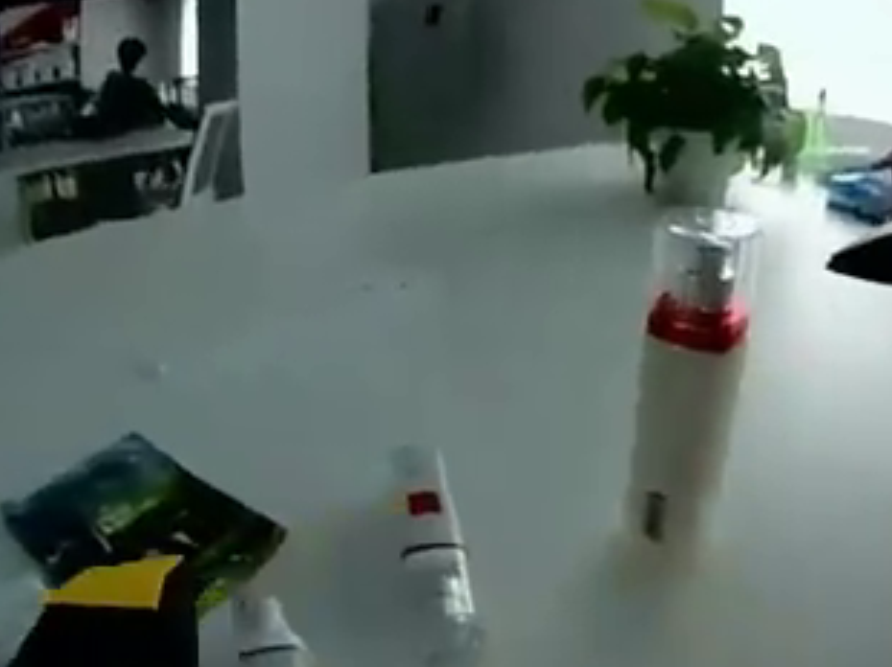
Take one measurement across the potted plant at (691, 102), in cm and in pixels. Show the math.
Physical size ≈ 26.7 cm
Edge pixels: (627, 57), (756, 149)
Size in pixels = √((756 - 627)² + (149 - 57)²) = 158 px
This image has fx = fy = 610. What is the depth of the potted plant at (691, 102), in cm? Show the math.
Depth = focal length × physical size / size in pixels = 610 × 26.7 / 158 = 103.1 cm
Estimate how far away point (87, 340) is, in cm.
45.6
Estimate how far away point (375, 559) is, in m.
0.266
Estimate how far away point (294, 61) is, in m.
2.611
